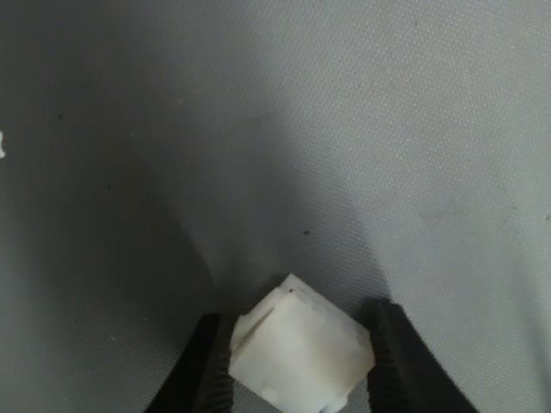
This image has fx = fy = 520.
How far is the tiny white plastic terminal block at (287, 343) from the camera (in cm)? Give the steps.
True size ≈ 2.8 cm
Opposite edges: (247, 314), (351, 390)
Size in the image = √((351 − 247)² + (390 − 314)²) = 129 px
Depth = focal length × true size ÷ size in the image = 520 × 2.8 ÷ 129 = 11.3 cm
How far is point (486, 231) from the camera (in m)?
0.12
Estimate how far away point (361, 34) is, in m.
0.11
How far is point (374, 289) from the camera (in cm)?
12.1
